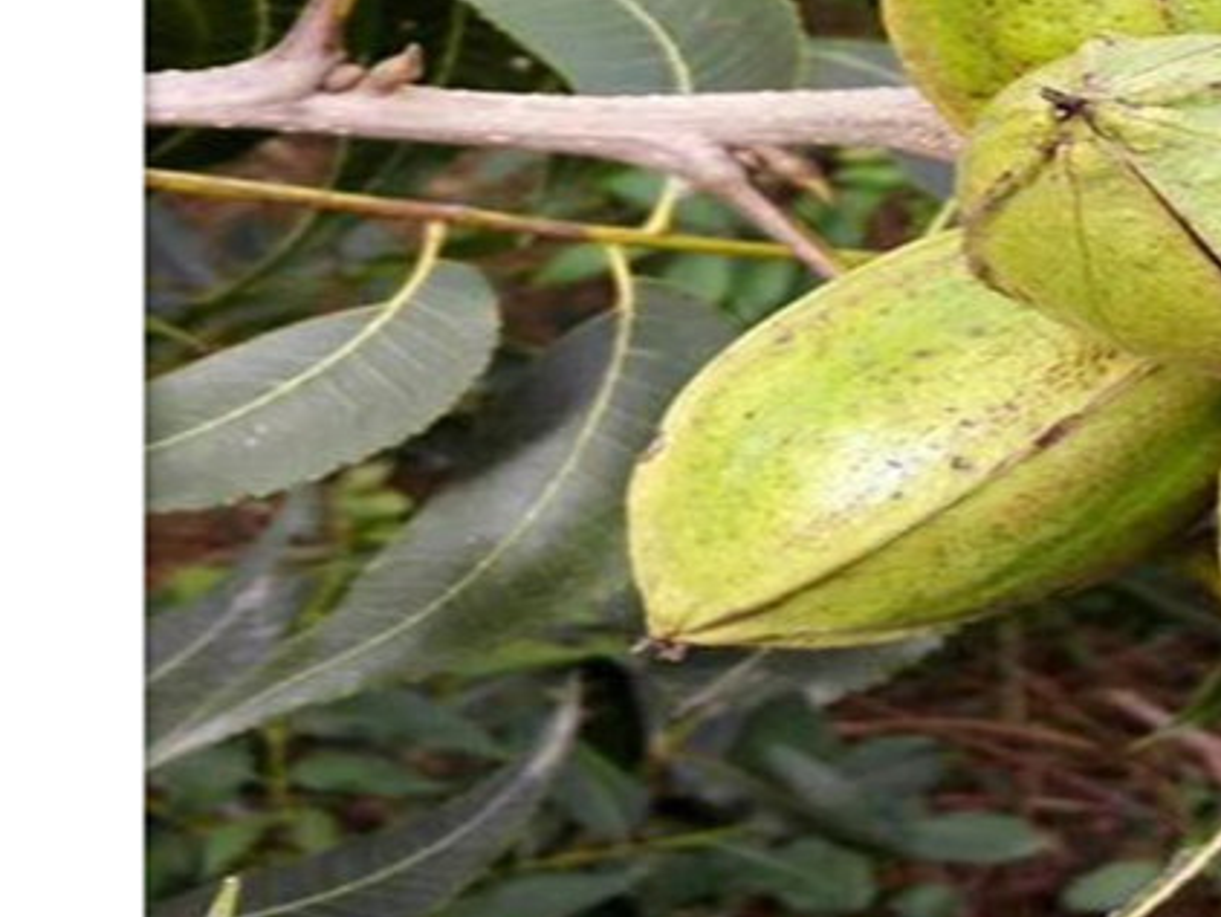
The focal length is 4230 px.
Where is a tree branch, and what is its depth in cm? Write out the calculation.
Location: (556, 117)
Opposite edges: (146, 99), (956, 140)
Span in pixels = sqrt((956 - 146)^2 + (140 - 99)^2) = 811 px
Real span: about 6.9 cm
Depth = focal length * real span / span in pixels = 4230 * 6.9 / 811 = 36.0 cm
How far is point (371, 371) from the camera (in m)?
0.371
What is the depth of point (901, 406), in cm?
29.7
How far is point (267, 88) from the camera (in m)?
0.368
